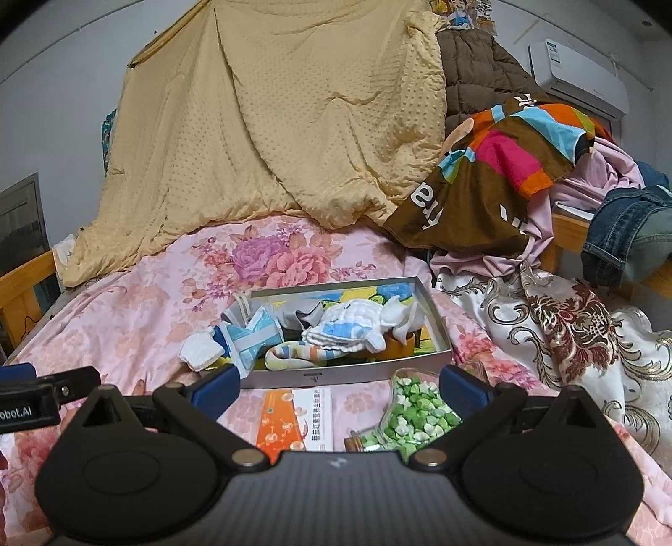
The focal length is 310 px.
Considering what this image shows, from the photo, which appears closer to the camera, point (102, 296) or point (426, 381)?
point (426, 381)

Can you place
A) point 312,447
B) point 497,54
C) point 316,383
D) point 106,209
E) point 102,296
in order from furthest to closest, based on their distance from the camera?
point 106,209 → point 497,54 → point 102,296 → point 316,383 → point 312,447

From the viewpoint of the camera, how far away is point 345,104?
2.998 ft

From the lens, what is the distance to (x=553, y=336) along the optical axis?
0.322 m

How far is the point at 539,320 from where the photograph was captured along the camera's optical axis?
0.369m

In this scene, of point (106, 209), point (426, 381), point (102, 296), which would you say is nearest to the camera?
point (426, 381)

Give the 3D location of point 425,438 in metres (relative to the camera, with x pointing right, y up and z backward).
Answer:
(0.080, -0.138, -0.264)

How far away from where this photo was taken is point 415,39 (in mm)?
643

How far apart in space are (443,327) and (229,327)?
0.978 ft

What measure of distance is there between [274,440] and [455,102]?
836 millimetres

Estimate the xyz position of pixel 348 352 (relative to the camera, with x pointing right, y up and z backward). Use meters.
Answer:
(0.011, -0.080, -0.410)

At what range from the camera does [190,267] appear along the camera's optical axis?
25.84 inches

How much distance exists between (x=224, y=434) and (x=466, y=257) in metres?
0.575

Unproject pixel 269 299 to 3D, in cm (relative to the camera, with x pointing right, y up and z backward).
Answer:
(-14.3, -1.4, -63.0)

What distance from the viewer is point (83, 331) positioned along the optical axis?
0.368 metres

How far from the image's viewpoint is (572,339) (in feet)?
0.992

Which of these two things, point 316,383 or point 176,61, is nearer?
point 316,383

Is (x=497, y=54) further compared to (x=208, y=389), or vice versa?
(x=497, y=54)

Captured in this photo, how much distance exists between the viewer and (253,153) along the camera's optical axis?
0.857 m

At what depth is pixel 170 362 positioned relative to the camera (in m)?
0.427

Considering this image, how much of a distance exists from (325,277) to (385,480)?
0.628m

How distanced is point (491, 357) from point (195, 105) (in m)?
1.056

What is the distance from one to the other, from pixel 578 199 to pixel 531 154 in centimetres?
12.7
